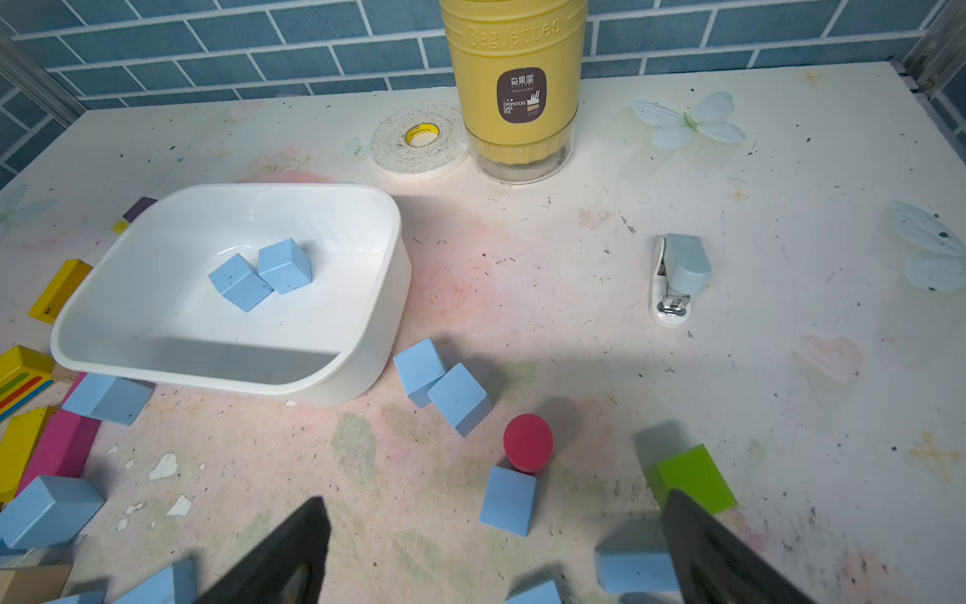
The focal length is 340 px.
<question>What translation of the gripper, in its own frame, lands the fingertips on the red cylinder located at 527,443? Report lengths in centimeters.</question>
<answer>2.2 right, 6.6 down and 8.6 forward</answer>
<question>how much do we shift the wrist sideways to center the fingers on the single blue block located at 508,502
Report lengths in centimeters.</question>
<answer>1.1 right</answer>
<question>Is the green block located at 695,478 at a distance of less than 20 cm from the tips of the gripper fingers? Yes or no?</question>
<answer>yes</answer>
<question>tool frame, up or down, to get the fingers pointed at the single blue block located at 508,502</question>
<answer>down</answer>
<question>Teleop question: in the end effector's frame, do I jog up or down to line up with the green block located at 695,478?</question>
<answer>down</answer>
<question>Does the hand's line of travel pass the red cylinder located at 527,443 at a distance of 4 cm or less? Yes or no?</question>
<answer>no</answer>
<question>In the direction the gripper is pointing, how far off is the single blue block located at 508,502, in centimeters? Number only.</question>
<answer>7.1</answer>
